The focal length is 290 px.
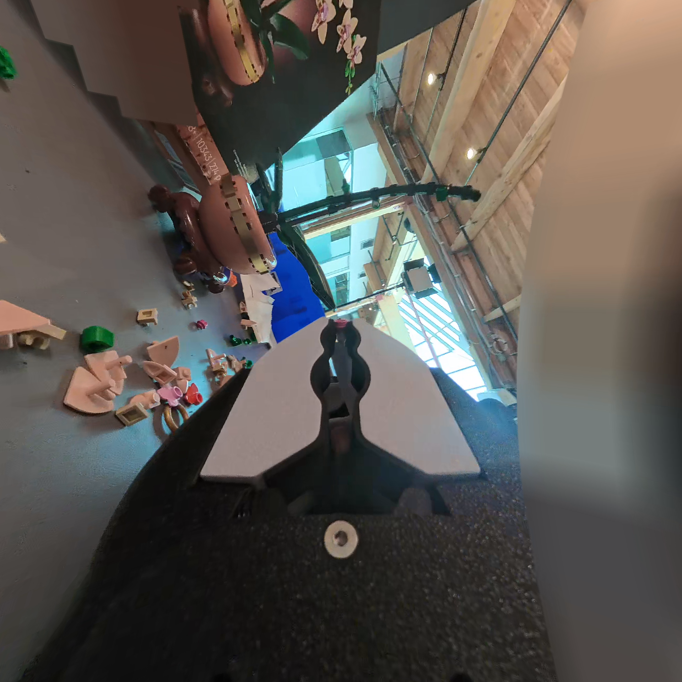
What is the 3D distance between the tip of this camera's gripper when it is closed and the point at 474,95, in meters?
4.684

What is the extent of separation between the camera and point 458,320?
451.5 centimetres

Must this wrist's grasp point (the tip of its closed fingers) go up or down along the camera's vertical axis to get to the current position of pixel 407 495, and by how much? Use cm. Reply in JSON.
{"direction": "down", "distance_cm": 4.1}

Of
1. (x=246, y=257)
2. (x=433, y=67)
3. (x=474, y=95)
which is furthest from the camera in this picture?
(x=433, y=67)

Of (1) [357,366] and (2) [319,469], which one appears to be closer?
(2) [319,469]

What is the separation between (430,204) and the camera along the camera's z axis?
480.3 cm

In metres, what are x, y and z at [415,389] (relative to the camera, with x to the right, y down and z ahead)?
(0.023, 0.015, 0.087)

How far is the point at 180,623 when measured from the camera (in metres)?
0.041

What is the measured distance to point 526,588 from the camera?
0.044 meters

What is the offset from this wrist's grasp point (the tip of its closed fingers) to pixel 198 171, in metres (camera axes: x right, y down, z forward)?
(-0.132, -0.148, 0.121)

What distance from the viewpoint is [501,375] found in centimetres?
420.0

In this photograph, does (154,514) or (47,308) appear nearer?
(154,514)

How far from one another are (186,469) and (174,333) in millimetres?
142

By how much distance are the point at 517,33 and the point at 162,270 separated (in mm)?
4211

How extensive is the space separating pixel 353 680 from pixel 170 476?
0.050 m

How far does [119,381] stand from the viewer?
122mm

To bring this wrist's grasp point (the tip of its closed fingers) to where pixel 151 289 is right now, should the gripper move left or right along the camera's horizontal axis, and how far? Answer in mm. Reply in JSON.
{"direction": "left", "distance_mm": 116}

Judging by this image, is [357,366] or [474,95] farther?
[474,95]

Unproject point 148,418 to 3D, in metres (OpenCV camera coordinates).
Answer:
(-0.089, 0.036, 0.132)

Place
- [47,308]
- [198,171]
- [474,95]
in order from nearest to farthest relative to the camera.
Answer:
[47,308] → [198,171] → [474,95]

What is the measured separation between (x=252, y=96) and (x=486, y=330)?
4744mm

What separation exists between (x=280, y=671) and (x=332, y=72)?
42.0 centimetres

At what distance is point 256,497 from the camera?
0.198ft

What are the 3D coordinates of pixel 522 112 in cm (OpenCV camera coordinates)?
(186.6, -235.5, 294.4)

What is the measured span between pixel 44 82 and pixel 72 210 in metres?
0.074

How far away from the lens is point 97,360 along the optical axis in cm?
11.3

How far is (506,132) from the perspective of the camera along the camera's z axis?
10.469 feet
